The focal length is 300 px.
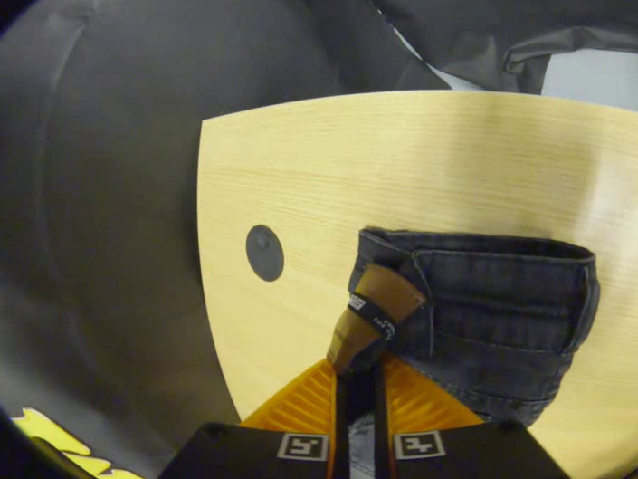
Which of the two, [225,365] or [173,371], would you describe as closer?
[173,371]

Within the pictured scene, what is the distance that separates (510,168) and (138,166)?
37.6cm

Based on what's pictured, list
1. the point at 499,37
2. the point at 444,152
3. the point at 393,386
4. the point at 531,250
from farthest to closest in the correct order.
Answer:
1. the point at 499,37
2. the point at 444,152
3. the point at 531,250
4. the point at 393,386

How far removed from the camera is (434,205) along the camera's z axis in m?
0.181

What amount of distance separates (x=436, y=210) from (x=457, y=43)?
2.508 feet

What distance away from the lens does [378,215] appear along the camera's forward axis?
0.213 metres

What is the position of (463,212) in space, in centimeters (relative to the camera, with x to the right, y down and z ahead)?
(9.1, -1.9, 16.8)

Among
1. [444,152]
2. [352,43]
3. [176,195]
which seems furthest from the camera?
[352,43]

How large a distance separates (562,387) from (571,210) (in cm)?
15.9

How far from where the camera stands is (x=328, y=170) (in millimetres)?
238

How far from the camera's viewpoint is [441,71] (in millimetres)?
703

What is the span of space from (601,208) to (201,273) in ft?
1.540

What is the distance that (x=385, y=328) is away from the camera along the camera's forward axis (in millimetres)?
119

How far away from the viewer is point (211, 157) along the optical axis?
0.339 meters

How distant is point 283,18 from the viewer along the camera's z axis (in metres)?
0.322

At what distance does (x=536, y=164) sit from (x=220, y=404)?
0.659m

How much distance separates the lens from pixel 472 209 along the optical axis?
16.4 cm

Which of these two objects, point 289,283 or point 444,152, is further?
point 289,283

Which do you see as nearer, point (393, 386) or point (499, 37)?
point (393, 386)

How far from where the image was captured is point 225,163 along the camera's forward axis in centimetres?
32.4

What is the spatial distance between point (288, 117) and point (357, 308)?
21.3 cm

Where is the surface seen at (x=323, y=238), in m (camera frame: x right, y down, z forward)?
(0.004, -0.001, 0.256)

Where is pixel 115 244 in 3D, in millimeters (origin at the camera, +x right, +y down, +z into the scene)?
(-259, 8, 302)
